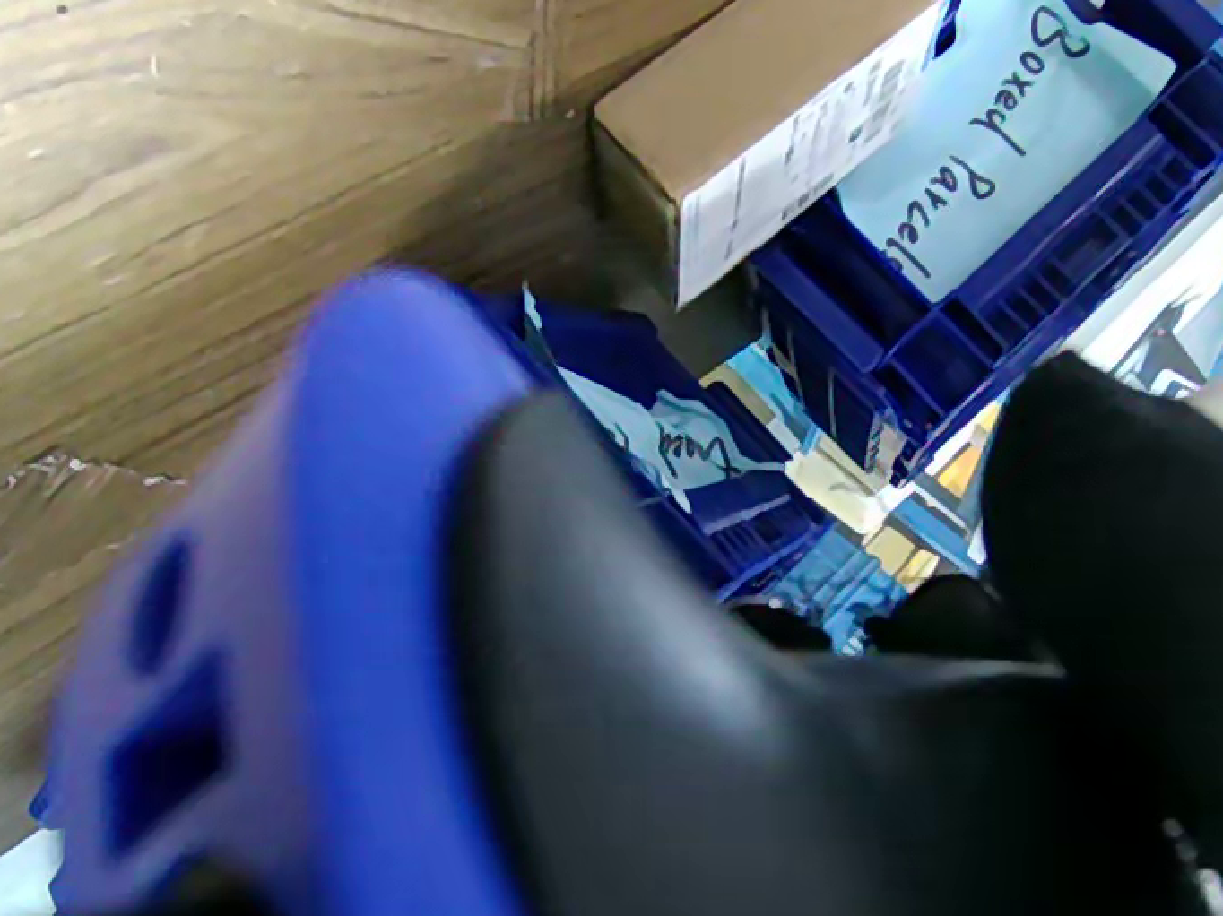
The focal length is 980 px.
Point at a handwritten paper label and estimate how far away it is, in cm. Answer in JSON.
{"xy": [1037, 88], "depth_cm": 42.1}
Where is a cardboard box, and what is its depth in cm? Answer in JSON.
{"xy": [750, 115], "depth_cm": 31.5}
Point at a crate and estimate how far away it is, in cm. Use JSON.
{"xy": [893, 361], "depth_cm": 42.0}
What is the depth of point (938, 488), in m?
0.699
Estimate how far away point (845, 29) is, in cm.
32.3
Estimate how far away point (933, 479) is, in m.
0.702
